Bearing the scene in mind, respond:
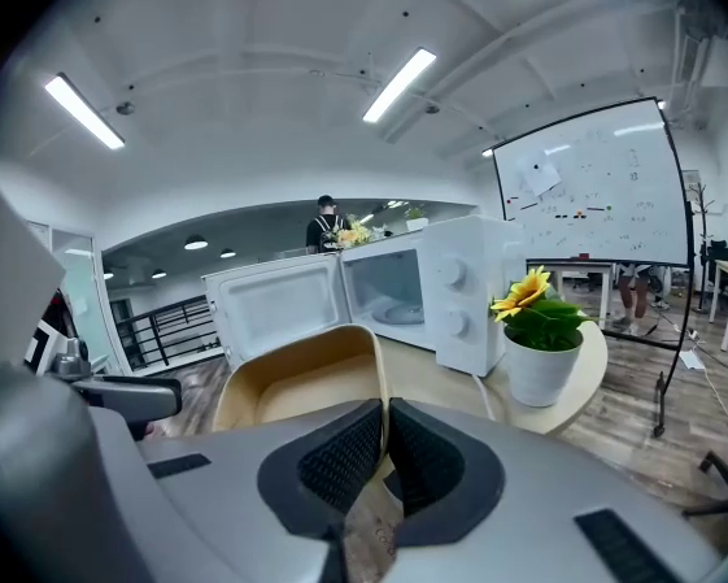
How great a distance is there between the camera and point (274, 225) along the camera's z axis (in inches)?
139.06

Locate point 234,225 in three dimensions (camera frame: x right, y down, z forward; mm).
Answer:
(-2363, -1210, 3213)

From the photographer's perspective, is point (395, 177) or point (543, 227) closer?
point (543, 227)

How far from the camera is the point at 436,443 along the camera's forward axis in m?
0.062

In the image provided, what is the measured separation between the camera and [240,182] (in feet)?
8.707

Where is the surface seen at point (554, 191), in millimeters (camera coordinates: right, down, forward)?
(1172, -660, 834)

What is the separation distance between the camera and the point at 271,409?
0.528ft

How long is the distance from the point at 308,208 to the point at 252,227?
1.093 metres

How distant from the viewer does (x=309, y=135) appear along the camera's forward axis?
9.442ft

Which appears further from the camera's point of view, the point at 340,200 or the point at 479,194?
the point at 479,194

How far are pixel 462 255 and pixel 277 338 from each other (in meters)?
0.463

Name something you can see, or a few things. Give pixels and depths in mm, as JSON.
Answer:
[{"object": "container", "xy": [295, 381], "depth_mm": 171}]

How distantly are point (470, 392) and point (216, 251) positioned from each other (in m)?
4.524

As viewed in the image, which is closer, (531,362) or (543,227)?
(531,362)

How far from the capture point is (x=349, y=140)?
318.6 centimetres

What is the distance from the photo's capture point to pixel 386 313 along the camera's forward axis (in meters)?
0.580

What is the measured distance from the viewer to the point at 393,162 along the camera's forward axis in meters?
3.652

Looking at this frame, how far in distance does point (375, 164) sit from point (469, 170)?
9.099 ft
